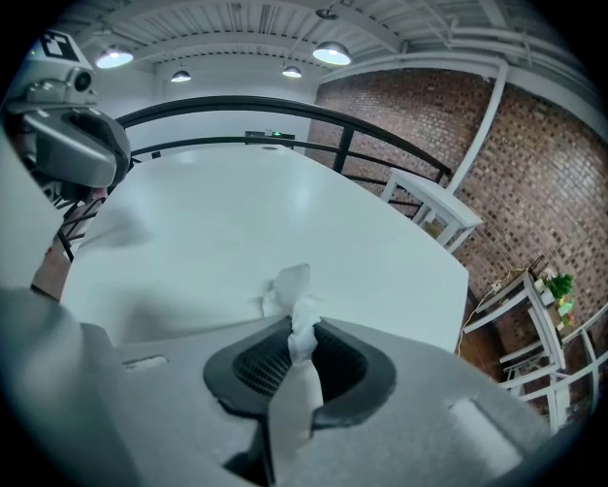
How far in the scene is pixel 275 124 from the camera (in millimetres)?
3909

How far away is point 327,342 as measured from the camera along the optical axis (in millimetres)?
80

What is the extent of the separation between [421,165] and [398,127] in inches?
30.71

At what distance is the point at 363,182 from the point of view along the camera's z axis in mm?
2708

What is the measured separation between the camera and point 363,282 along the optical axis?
5.96 inches

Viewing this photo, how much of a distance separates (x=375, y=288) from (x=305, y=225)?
0.120 meters

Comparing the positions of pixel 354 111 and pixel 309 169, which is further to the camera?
pixel 354 111

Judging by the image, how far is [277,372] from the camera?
0.260 feet

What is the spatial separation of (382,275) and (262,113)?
17.594 feet

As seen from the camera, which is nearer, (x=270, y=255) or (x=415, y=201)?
(x=270, y=255)

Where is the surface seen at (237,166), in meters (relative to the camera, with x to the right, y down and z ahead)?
(-0.169, -0.194, 0.328)

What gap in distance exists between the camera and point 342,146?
33.28 inches

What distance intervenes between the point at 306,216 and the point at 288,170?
0.208 m

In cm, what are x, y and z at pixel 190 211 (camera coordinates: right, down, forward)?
(-16.7, -4.8, 18.3)

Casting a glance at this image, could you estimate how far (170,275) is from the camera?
0.113 metres

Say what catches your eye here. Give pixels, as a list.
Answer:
- tissue [291,284]

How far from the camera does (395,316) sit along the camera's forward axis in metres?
0.127

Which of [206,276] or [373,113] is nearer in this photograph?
[206,276]
